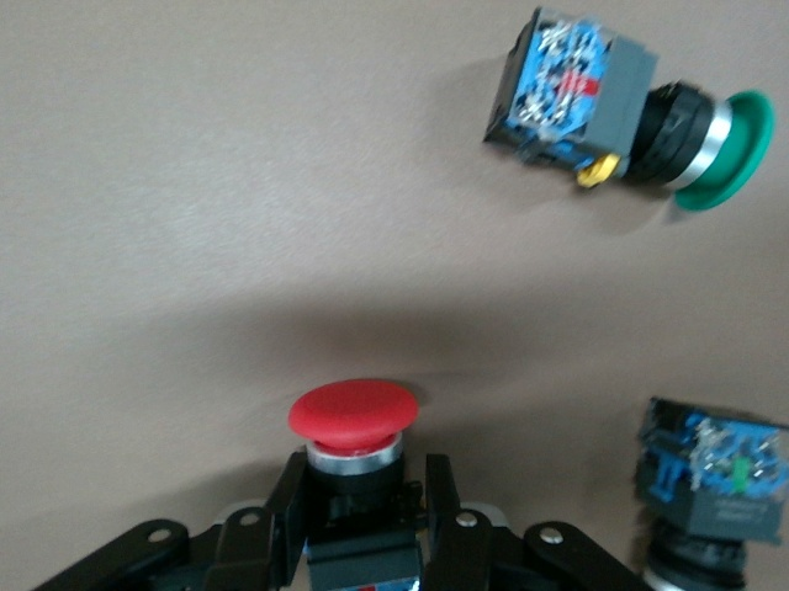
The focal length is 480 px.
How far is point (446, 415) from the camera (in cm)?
16.7
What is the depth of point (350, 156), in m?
0.157
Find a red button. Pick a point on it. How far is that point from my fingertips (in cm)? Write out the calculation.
Where the fingertips would meet: at (368, 481), depth ≈ 16.4 cm
Red button: at (351, 415), depth ≈ 13.5 cm
Forward = object depth - fingertip depth = 13.5 - 16.4 = -2.9 cm
Right of the fingertips ≈ -0.3 cm
Down from the fingertips ≈ -3.0 cm
Straight-line distance = sqrt(forward^2 + right^2 + down^2) = sqrt((-2.9)^2 + (-0.3)^2 + (-3.0)^2) = 4.2 cm
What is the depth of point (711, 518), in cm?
14.8
